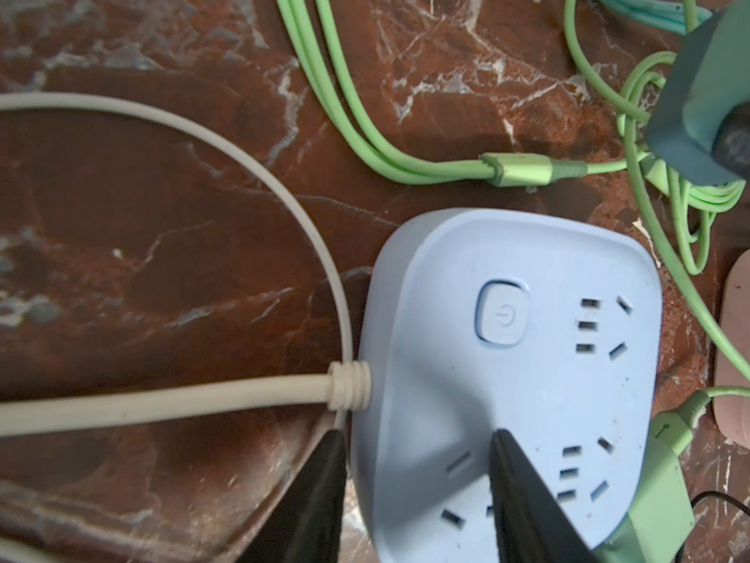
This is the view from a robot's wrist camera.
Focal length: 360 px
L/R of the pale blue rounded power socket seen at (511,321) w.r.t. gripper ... Right.
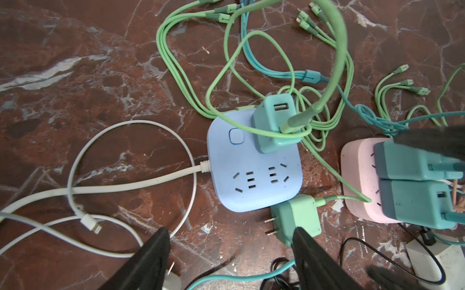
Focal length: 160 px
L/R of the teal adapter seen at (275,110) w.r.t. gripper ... Right.
